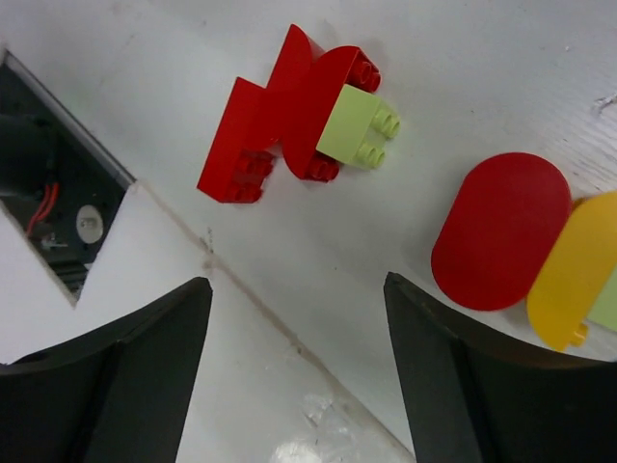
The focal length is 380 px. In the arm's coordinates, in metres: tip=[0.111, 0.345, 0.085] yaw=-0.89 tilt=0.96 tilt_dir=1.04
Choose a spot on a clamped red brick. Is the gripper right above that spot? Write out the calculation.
Clamped red brick: pixel (285, 113)
Where the gripper would land: (352, 269)
Offset right in the picture ~ -0.019 m
Offset up in the picture ~ 0.077 m
Picture right, in the arm's axes = (cos(yaw), sin(yaw)) = (cos(-0.89), sin(-0.89)) = (0.629, -0.777)
Picture up, in the arm's axes = (-sin(yaw), cos(yaw)) = (0.777, 0.629)
Move = offset right * picture right + offset up * picture up = -0.019 * (0.629, -0.777) + 0.077 * (0.777, 0.629) = (0.048, 0.063) m
Goal = tip + move = (0.111, 0.345) + (0.048, 0.063) = (0.159, 0.408) m
Length of the move = sqrt(0.048**2 + 0.063**2) = 0.079 m
Lined up (within 0.02 m)? 0.079 >= 0.02, so no
